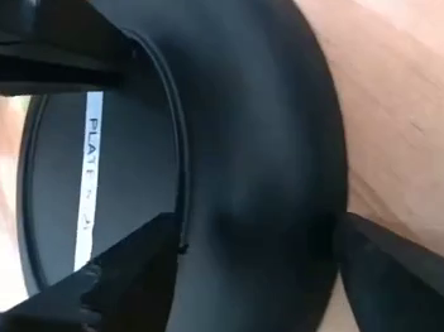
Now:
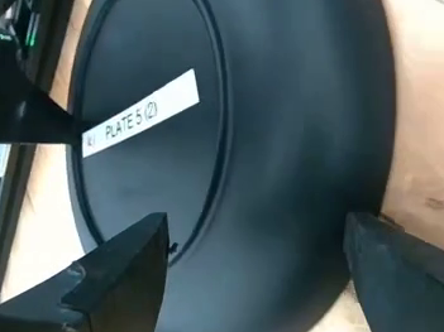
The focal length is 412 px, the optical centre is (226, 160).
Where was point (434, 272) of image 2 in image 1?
on the gripper
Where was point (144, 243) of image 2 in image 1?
on the gripper
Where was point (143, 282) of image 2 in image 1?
on the gripper
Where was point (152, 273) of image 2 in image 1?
on the gripper
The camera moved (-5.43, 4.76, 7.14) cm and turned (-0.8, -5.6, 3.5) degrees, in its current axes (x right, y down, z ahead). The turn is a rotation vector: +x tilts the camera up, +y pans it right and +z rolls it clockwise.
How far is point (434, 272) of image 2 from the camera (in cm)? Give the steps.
Same point in image 1: it moves with the camera, so can't triangulate
Estimated depth ≈ 7.2 cm
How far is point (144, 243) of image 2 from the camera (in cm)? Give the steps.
Same point in image 1: it moves with the camera, so can't triangulate
Estimated depth ≈ 8.2 cm
